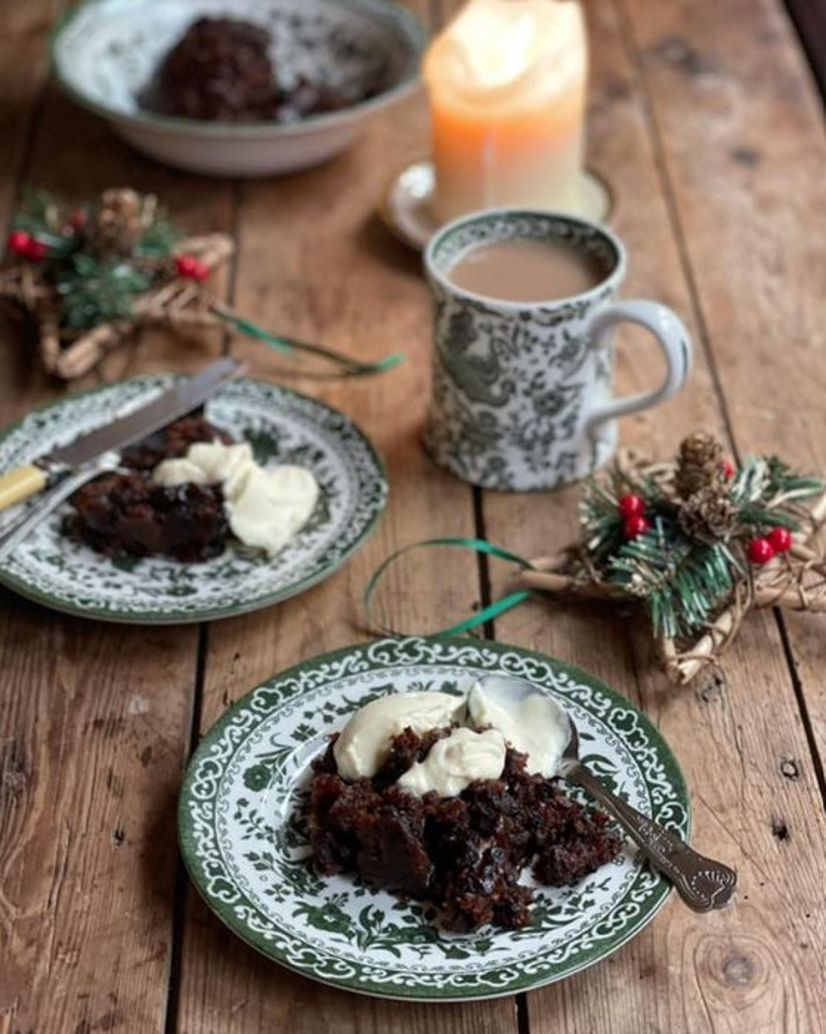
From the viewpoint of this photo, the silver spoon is 788 millimeters away.
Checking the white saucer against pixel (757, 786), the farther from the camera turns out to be the white saucer.
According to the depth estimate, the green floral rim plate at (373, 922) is 771 millimeters from the camera.
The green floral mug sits 958 millimeters from the camera.
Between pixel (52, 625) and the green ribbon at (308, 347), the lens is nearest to pixel (52, 625).
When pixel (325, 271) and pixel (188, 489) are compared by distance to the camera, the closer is pixel (188, 489).
